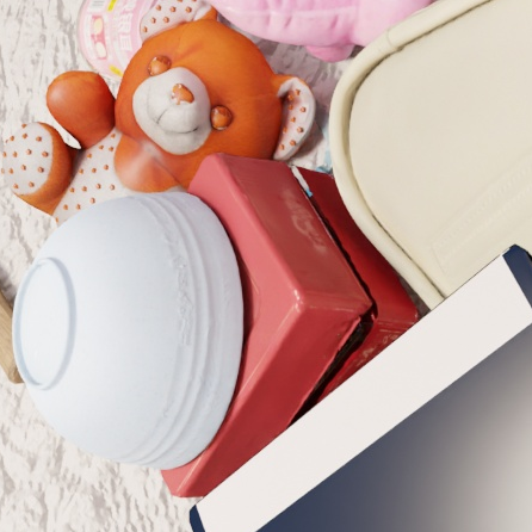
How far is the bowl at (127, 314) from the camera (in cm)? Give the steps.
Edges: (137, 193), (137, 466)
Physical size ~ 14.2 cm
Size in the image = 466 - 193 = 273 px
Focal length ~ 1090 px
Depth = focal length * physical size / size in the image = 1090 * 14.2 / 273 = 56.7 cm
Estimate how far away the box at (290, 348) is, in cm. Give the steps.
Edges: (212, 155), (212, 490)
Physical size ~ 18.2 cm
Size in the image = 490 - 155 = 335 px
Depth = focal length * physical size / size in the image = 1090 * 18.2 / 335 = 59.2 cm
